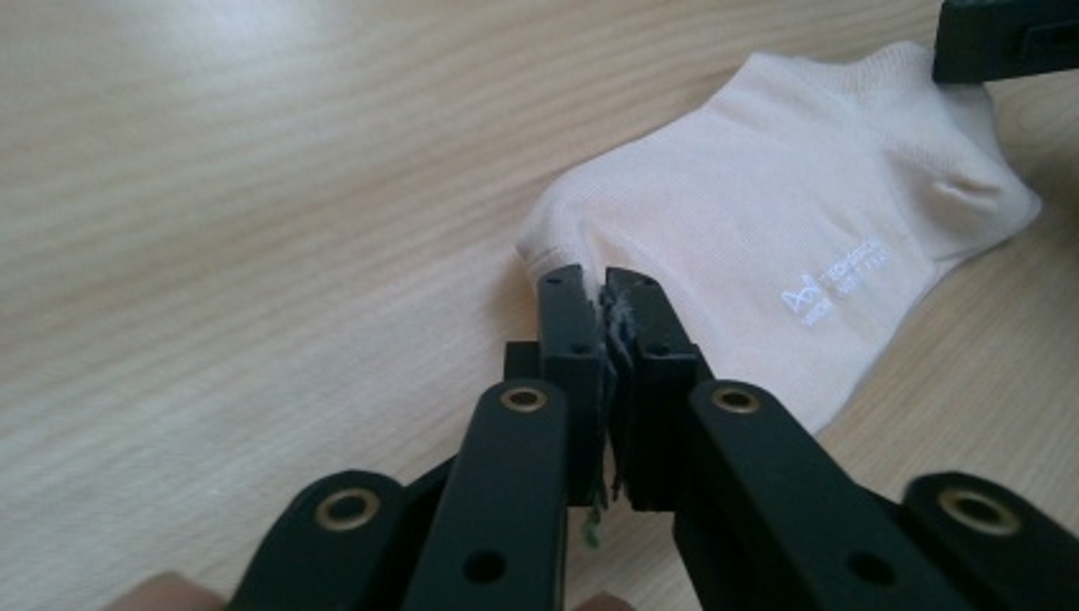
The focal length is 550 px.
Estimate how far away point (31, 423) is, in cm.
9.7
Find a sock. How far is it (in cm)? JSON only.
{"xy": [802, 202], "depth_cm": 15.6}
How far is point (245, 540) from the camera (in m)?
0.098
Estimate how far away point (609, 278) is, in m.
0.101
